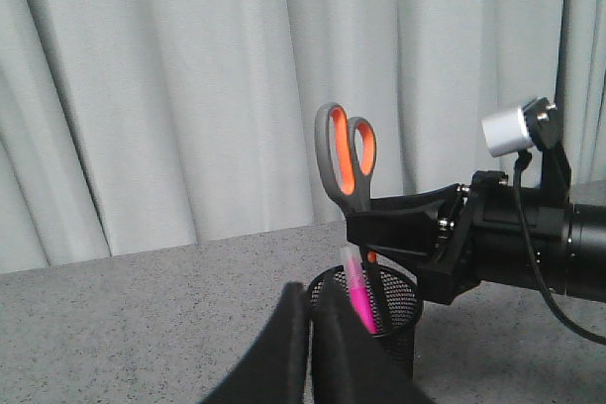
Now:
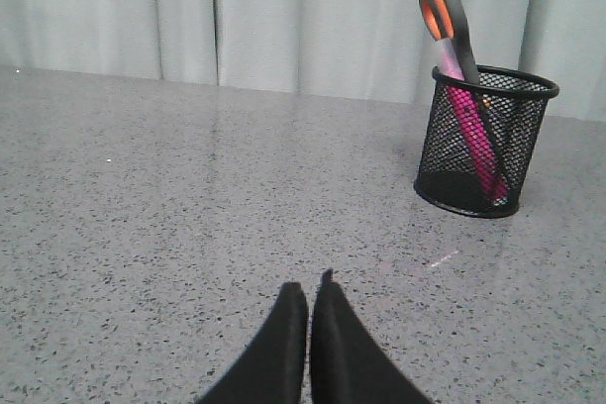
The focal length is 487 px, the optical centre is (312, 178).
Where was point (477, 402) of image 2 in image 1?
out of view
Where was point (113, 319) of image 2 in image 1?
out of view
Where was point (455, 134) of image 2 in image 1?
hidden
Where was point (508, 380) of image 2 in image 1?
out of view
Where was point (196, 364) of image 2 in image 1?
out of view
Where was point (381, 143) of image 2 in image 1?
hidden
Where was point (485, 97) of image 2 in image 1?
hidden
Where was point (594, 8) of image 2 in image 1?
[458, 111]
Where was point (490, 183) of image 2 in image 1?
hidden
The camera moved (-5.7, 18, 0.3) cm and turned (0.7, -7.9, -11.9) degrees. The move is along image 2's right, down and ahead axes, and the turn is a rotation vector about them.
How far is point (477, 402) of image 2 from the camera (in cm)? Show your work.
Match in image 1: out of view, so can't triangulate
Estimated depth: about 20.4 cm
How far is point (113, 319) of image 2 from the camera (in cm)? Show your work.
Match in image 1: out of view, so can't triangulate
Estimated depth: about 22.8 cm
